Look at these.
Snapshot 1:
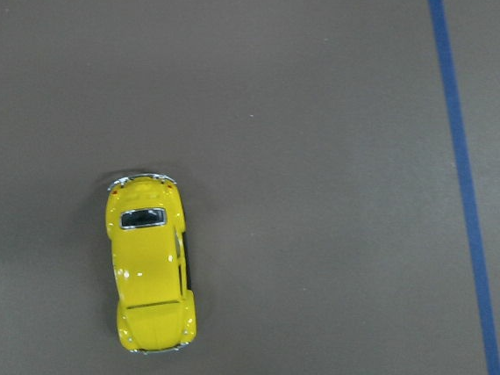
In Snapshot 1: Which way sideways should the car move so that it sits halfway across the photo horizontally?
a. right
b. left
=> a
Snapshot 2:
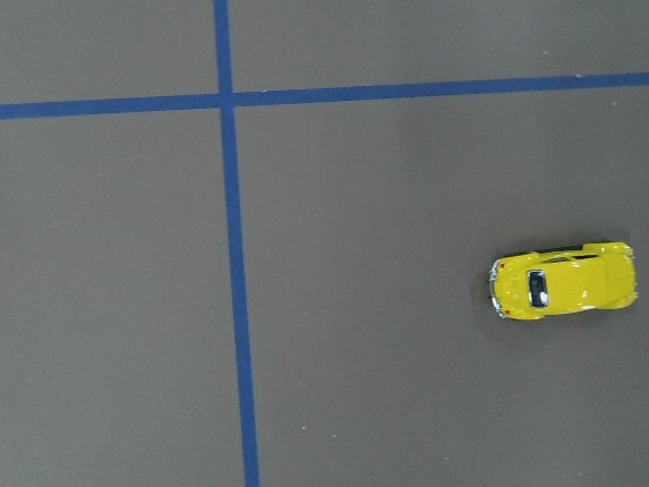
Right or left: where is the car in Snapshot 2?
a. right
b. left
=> a
